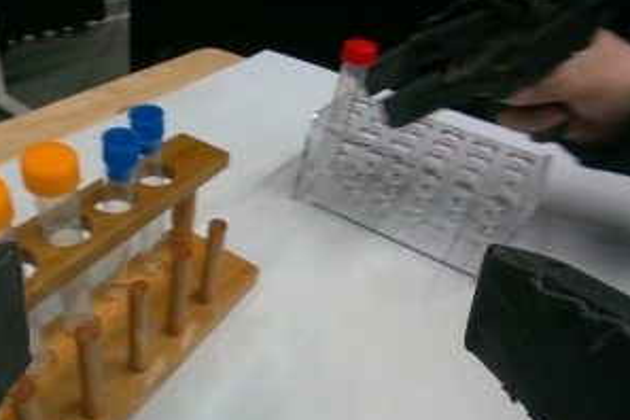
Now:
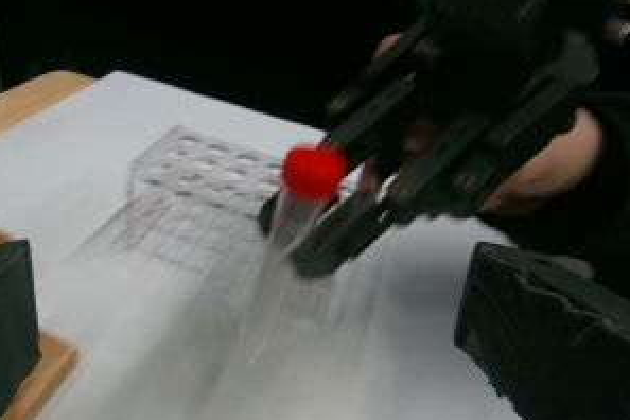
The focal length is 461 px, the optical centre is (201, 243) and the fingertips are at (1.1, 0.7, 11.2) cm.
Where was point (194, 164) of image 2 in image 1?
[370, 122]
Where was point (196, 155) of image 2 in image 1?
[371, 116]
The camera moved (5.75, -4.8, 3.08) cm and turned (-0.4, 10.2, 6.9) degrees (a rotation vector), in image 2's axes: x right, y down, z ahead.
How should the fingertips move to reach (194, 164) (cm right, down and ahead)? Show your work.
Same point in image 1: (370, 122)
Lens distortion: small
Corrected for the turn = (370, 122) rotated by (0.4, -10.2, -6.9) degrees = (267, 110)
Parallax in x = 267 − 194 = 73 px
Pixels from centre = 267 − 201 = 66 px
Depth = (focal length × move right − pixels from centre × move ahead) ÷ parallax = (461 × 5.75 − 66 × 3.08) ÷ 73 = (2650.75 − 203.28) ÷ 73 = 2447.47 ÷ 73 = 33.5 cm
Right of the camera = (x − centre x) × depth ÷ focal length = (194 − 201) × 33.5 ÷ 461 = -0.5 cm
Down from the camera = (y − centre y) × depth ÷ focal length = (164 − 243) × 33.5 ÷ 461 = -5.7 cm
From the fingertips = (right, down, depth) − fingertips = (-0.5, -5.7, 33.5) − (1.1, 0.7, 11.2) = (-1.6, -6.4, 22.3) cm
Between the fingers? no
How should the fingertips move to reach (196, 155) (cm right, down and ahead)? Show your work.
Same point in image 1: (371, 116)
Lens distortion: small
Corrected for the turn = (371, 116) rotated by (0.4, -10.2, -6.9) degrees = (267, 104)
Parallax in x = 267 − 196 = 71 px
Pixels from centre = 267 − 201 = 66 px
Depth = (focal length × move right − pixels from centre × move ahead) ÷ parallax = (461 × 5.75 − 66 × 3.08) ÷ 71 = (2650.75 − 203.28) ÷ 71 = 2447.47 ÷ 71 = 34.5 cm
Right of the camera = (x − centre x) × depth ÷ focal length = (196 − 201) × 34.5 ÷ 461 = -0.4 cm
Down from the camera = (y − centre y) × depth ÷ focal length = (155 − 243) × 34.5 ÷ 461 = -6.6 cm
From the fingertips = (right, down, depth) − fingertips = (-0.4, -6.6, 34.5) − (1.1, 0.7, 11.2) = (-1.5, -7.3, 23.3) cm
Between the fingers? no
